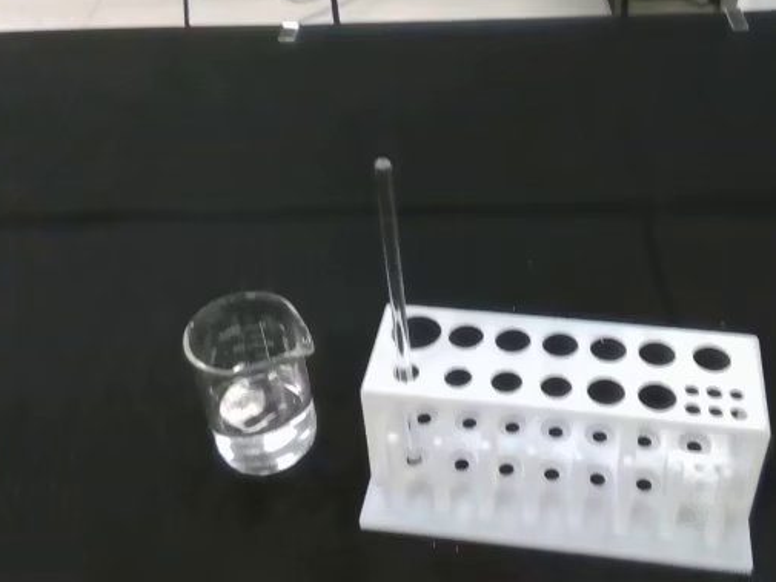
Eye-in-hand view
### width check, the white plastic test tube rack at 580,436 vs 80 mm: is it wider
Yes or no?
Yes

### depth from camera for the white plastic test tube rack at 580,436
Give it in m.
0.531 m

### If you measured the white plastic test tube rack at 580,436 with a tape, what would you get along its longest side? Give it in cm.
22.5 cm

